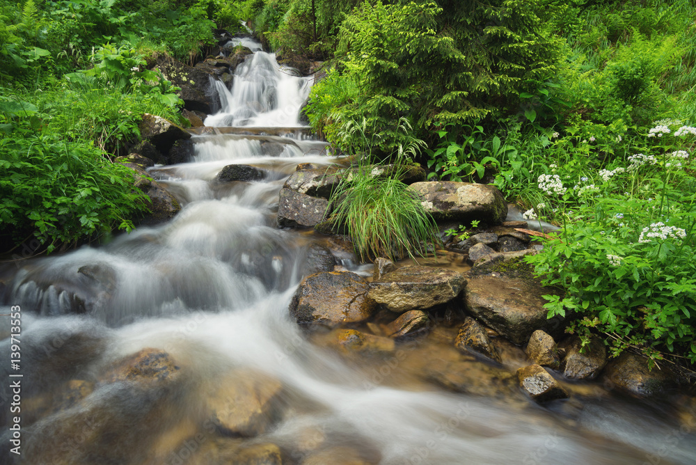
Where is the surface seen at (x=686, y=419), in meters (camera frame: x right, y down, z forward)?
(2.40, 1.32, 2.46)

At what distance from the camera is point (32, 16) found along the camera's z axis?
848 centimetres

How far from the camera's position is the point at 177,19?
1284 centimetres

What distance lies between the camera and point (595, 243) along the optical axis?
2715 millimetres

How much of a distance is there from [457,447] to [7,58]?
34.0ft

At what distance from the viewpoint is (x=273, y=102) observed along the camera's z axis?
37.5 feet

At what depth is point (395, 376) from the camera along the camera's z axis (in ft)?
9.64

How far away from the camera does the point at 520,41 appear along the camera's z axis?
504 centimetres

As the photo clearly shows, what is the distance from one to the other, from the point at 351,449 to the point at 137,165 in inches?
211

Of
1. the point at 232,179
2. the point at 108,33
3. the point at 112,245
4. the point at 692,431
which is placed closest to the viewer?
the point at 692,431

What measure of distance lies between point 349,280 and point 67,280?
289cm

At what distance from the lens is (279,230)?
199 inches

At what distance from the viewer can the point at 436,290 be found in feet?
11.2

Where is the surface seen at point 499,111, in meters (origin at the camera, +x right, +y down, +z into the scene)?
(2.54, -2.02, 5.80)

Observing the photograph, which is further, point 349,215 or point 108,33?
point 108,33

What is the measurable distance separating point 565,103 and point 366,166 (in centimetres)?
350

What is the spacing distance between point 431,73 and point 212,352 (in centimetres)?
492

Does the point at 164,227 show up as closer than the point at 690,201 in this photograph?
No

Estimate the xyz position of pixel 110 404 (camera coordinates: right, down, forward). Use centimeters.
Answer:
(-169, 123, 247)

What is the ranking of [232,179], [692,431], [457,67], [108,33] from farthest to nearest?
1. [108,33]
2. [232,179]
3. [457,67]
4. [692,431]

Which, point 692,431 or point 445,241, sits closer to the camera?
point 692,431

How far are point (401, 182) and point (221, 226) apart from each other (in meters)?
2.79

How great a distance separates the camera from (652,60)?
17.9ft
